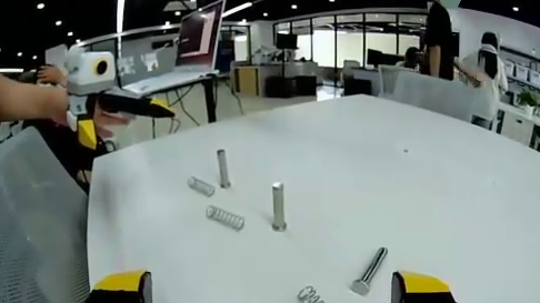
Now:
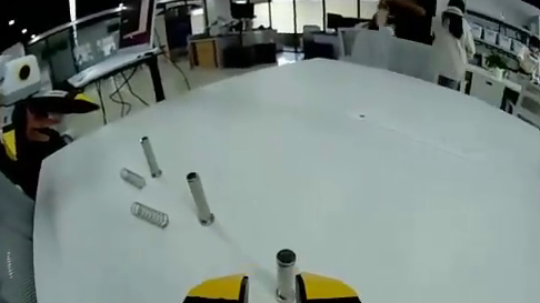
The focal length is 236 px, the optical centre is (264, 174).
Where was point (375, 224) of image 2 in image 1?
[419, 239]
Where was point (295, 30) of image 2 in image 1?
[335, 64]
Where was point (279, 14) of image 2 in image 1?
[320, 47]
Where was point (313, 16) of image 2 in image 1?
[354, 51]
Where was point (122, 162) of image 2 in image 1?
[190, 171]
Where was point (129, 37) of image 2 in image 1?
[187, 56]
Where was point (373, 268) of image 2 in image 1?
[420, 272]
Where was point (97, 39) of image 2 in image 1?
[141, 54]
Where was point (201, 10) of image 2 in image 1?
[245, 37]
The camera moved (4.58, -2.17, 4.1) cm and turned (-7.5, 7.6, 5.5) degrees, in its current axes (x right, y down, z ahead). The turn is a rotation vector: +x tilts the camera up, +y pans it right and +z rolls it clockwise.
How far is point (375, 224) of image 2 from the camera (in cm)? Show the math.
Match in image 1: (419, 239)
Lens distortion: too large to triangulate
Depth by eye ≈ 21.6 cm
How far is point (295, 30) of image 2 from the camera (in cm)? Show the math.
Match in image 1: (335, 64)
Lens distortion: too large to triangulate
Depth by eye ≈ 482.7 cm
